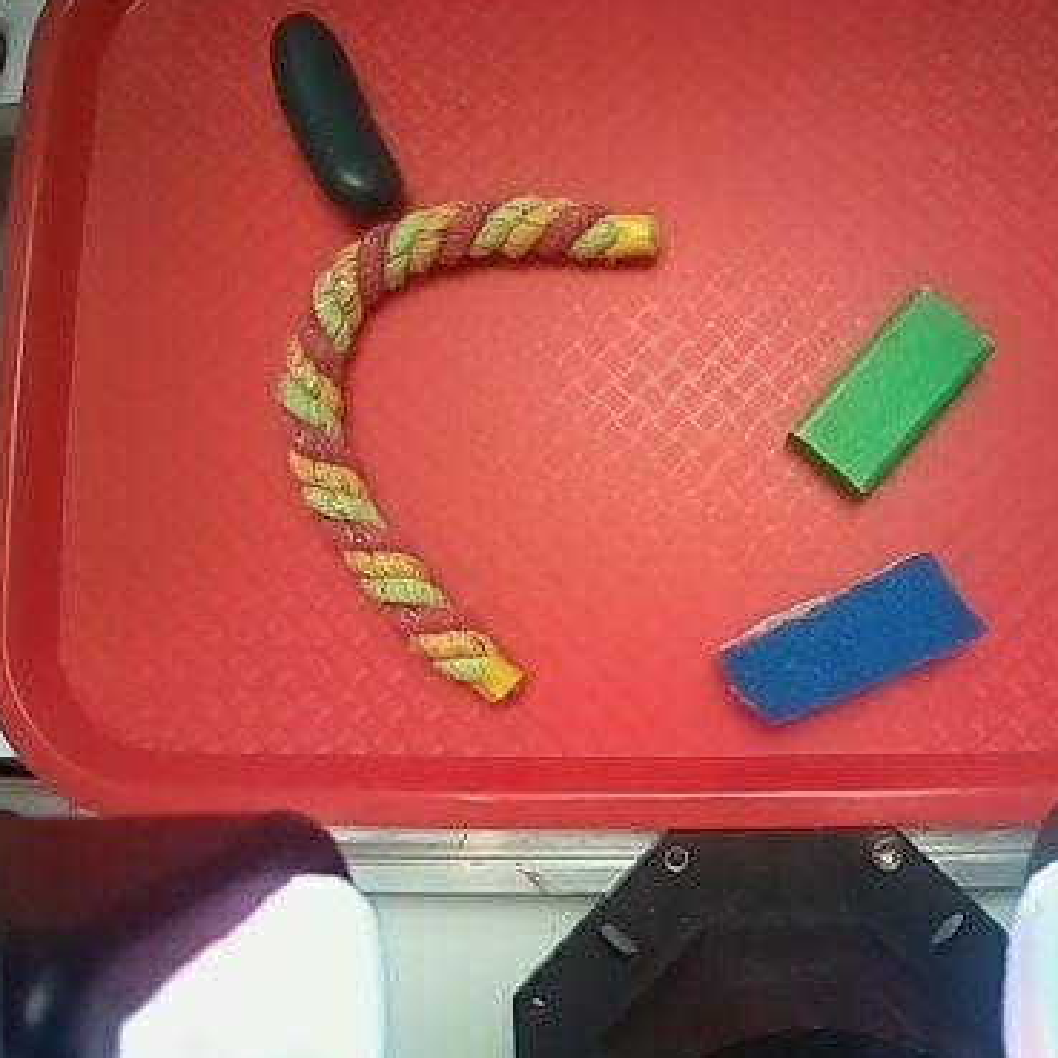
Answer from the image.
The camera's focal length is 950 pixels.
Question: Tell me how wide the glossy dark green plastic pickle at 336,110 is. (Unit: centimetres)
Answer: about 2.5 cm

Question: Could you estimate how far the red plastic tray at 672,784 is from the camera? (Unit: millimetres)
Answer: about 278 mm

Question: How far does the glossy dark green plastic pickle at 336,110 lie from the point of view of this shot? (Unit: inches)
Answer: about 11.5 in

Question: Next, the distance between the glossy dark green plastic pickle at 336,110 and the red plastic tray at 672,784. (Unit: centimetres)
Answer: about 23.3 cm

